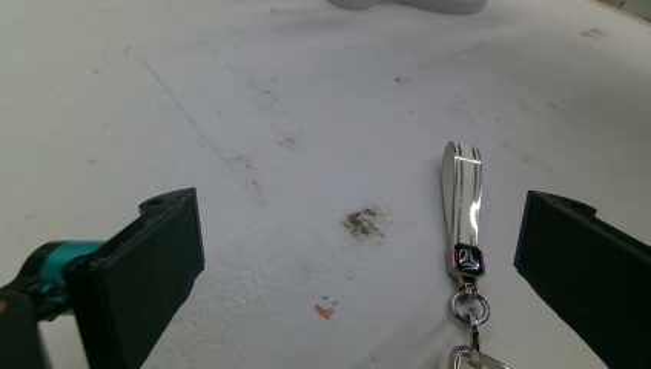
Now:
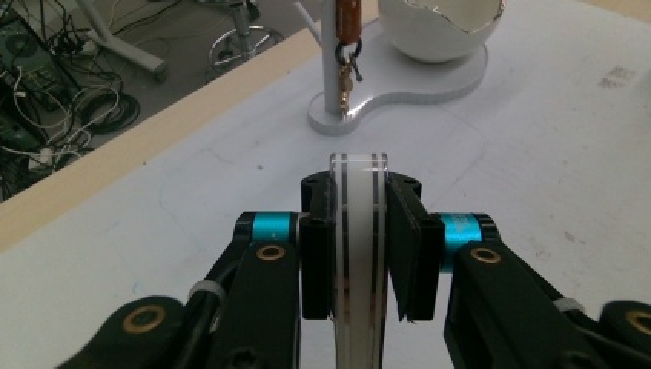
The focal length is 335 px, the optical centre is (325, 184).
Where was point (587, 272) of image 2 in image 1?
[567, 127]
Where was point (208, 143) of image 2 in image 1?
out of view
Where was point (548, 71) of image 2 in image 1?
[539, 18]
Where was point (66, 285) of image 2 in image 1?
[50, 36]
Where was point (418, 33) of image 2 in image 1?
out of view
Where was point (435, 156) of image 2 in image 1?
[438, 38]
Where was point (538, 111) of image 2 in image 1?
[529, 35]
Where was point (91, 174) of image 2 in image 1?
out of view
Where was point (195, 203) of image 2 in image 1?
[204, 16]
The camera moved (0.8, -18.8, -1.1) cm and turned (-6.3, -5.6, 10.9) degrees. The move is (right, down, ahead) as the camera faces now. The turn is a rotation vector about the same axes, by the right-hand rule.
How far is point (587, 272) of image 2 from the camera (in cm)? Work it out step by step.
Same point in image 1: (567, 127)
Lens distortion: small
With the camera's turn undone = (567, 127) rotated by (6.3, 5.6, -10.9) degrees = (609, 28)
Parallax in y = 28 - 272 = -244 px
Pixels from centre = 28 - 184 = -156 px
Depth = (focal length × move down - pixels from centre × move ahead) / parallax = (335 × (-18.8) - (-156) × (-1.1)) / (-244) = (-6298 - 171.6) / (-244) = -6469.6 / (-244) = 26.5 cm
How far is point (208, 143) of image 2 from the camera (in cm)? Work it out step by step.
Same point in image 1: out of view, so can't triangulate
Estimated depth ≈ 35.6 cm
